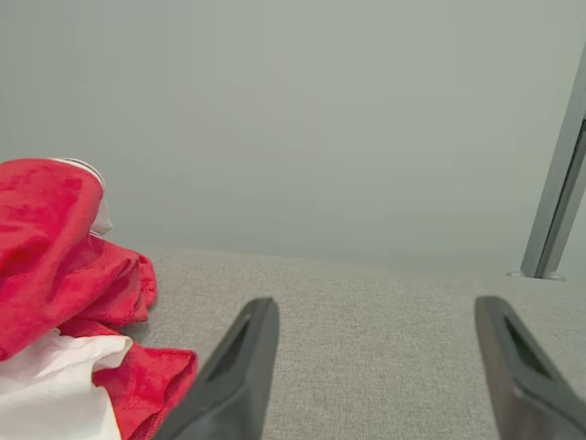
Distance of point (378,395) from the lens, in cm?
28.5

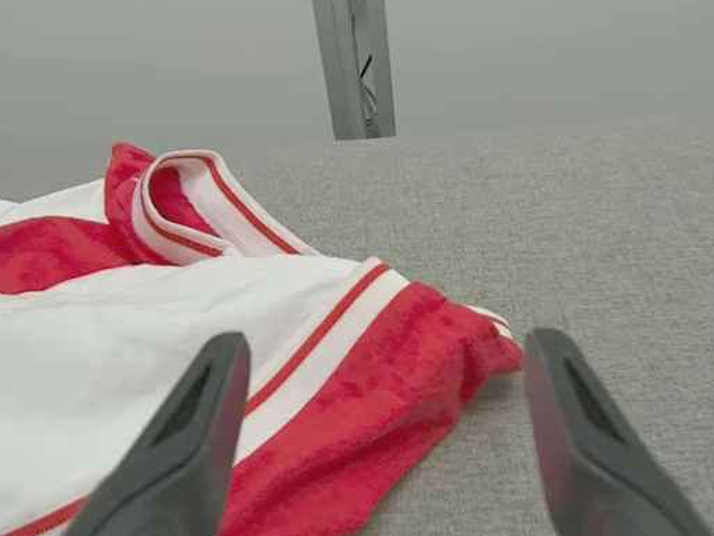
Distance of point (201,118) from the lens, in cm?
68.7

